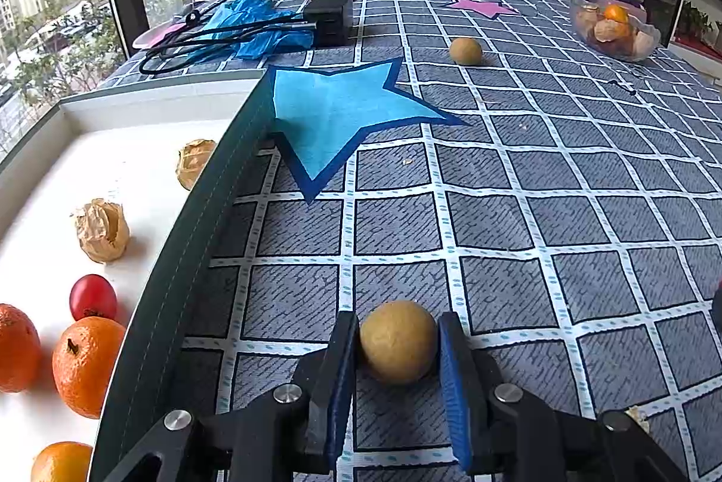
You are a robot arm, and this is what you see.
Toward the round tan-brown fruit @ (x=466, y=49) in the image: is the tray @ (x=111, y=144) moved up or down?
up
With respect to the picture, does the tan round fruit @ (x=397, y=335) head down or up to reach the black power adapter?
up
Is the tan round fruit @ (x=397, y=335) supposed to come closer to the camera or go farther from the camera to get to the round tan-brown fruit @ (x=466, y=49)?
farther
